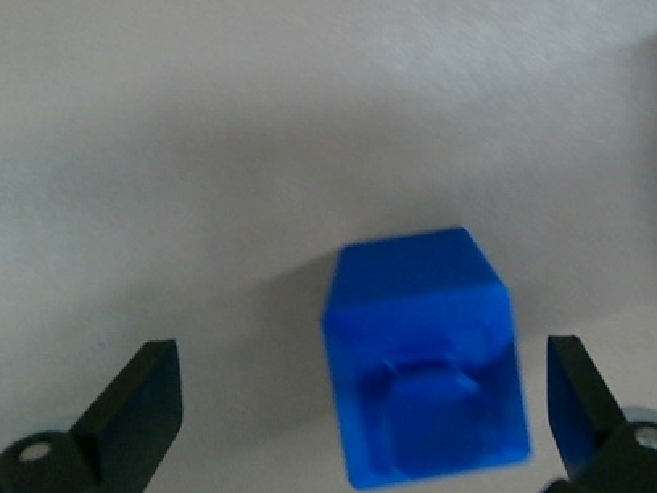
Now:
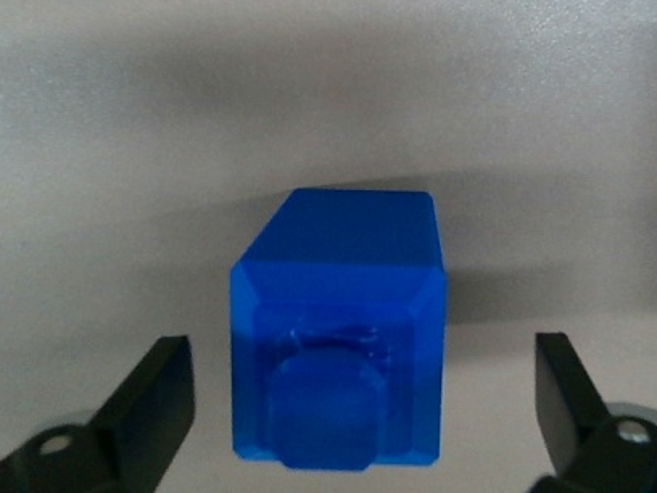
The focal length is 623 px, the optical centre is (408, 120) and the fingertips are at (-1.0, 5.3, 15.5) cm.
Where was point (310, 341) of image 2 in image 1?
[406, 367]
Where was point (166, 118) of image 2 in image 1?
[211, 199]
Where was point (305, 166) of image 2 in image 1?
[348, 223]
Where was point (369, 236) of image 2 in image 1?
[430, 269]
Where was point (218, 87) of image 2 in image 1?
[253, 165]
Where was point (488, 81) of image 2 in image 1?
[497, 118]
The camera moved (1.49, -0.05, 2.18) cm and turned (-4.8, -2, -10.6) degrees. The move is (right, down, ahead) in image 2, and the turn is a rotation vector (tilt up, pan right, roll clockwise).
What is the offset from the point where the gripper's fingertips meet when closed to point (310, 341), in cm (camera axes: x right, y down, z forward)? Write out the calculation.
In image 1: (406, 367)
Lens distortion: small
With the camera's turn undone = (406, 367) rotated by (4.8, 2, 10.6) degrees = (388, 306)
Parallax in x = 388 − 310 = 78 px
Pixels from centre = 388 − 408 = -20 px
Depth = (focal length × move right − pixels from centre × move ahead) ÷ parallax = (623 × 1.49 − (-20) × 2.18) ÷ 78 = (928.27 − (-43.6)) ÷ 78 = 971.87 ÷ 78 = 12.5 cm
Right of the camera = (x − centre x) × depth ÷ focal length = (310 − 408) × 12.5 ÷ 623 = -2.0 cm
Down from the camera = (y − centre y) × depth ÷ focal length = (341 − 120) × 12.5 ÷ 623 = 4.4 cm
Offset = (right, down, depth) − fingertips = (-2.0, 4.4, 12.5) − (-1.0, 5.3, 15.5) = (-1.0, -0.9, -3.0) cm
If I closed now, would that point be between the fingertips? maybe
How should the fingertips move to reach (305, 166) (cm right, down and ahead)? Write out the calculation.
In image 1: (348, 223)
Lens distortion: small
With the camera's turn undone = (348, 223) rotated by (4.8, 2, 10.6) degrees = (357, 159)
Parallax in x = 357 − 305 = 52 px
Pixels from centre = 357 − 408 = -51 px
Depth = (focal length × move right − pixels from centre × move ahead) ÷ parallax = (623 × 1.49 − (-51) × 2.18) ÷ 52 = (928.27 − (-111.18)) ÷ 52 = 1039.45 ÷ 52 = 20.0 cm
Right of the camera = (x − centre x) × depth ÷ focal length = (305 − 408) × 20.0 ÷ 623 = -3.3 cm
Down from the camera = (y − centre y) × depth ÷ focal length = (166 − 120) × 20.0 ÷ 623 = 1.5 cm
Offset = (right, down, depth) − fingertips = (-3.3, 1.5, 20.0) − (-1.0, 5.3, 15.5) = (-2.3, -3.8, 4.5) cm
If I closed now, would that point be between the fingertips? no
